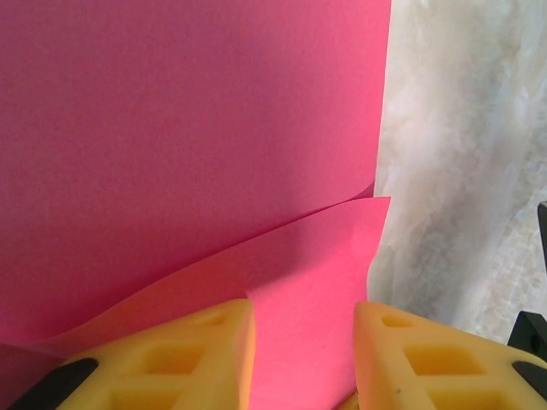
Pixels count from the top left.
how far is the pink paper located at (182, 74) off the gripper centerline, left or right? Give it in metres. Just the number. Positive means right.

-0.02

